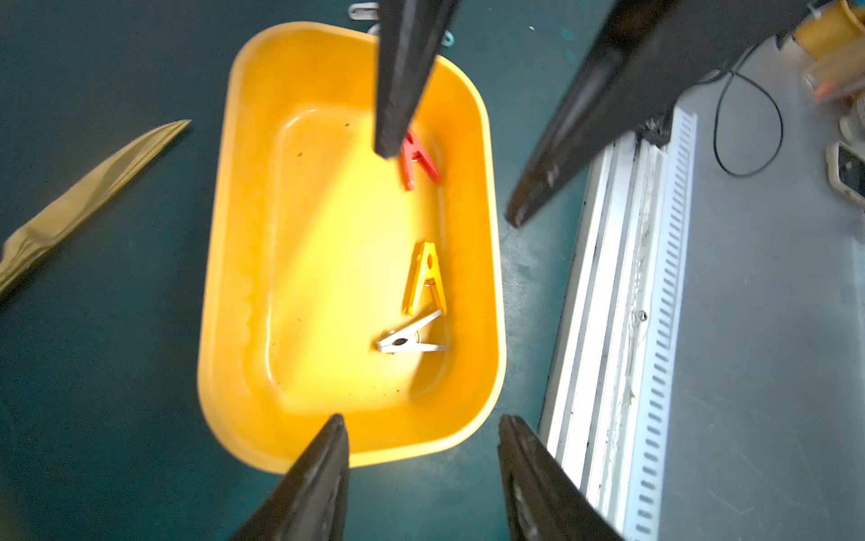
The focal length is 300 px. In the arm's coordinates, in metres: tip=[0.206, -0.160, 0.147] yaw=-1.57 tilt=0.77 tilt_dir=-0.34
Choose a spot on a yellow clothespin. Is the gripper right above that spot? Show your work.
Yellow clothespin: pixel (425, 273)
Going straight down, the gripper lands at: (372, 384)
Gap right in the image ≈ 0.038 m
Gap up in the image ≈ 0.078 m
Image right, in the arm's axes = (cos(yaw), sin(yaw)) = (cos(-1.57), sin(-1.57)) = (0.001, -1.000)
Image up, in the arm's axes = (-sin(yaw), cos(yaw)) = (1.000, 0.001)
Move = gap right * image right + gap up * image up = 0.038 * (0.001, -1.000) + 0.078 * (1.000, 0.001) = (0.078, -0.038) m
New position = tip + move = (0.206, -0.160) + (0.078, -0.038) = (0.284, -0.198) m
Length of the move = sqrt(0.078^2 + (-0.038)^2) = 0.087 m
Lined up (within 0.02 m)? 0.087 >= 0.02, so no
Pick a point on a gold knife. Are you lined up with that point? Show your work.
Gold knife: pixel (94, 183)
Going straight down, the gripper lands at: (372, 384)
Gap right in the image ≈ -0.180 m
Gap up in the image ≈ 0.121 m
Image right, in the arm's axes = (cos(yaw), sin(yaw)) = (cos(-1.57), sin(-1.57)) = (0.001, -1.000)
Image up, in the arm's axes = (-sin(yaw), cos(yaw)) = (1.000, 0.001)
Move = gap right * image right + gap up * image up = -0.180 * (0.001, -1.000) + 0.121 * (1.000, 0.001) = (0.121, 0.180) m
New position = tip + move = (0.206, -0.160) + (0.121, 0.180) = (0.327, 0.020) m
Length of the move = sqrt(0.121^2 + 0.180^2) = 0.217 m
Lined up (within 0.02 m)? 0.217 >= 0.02, so no
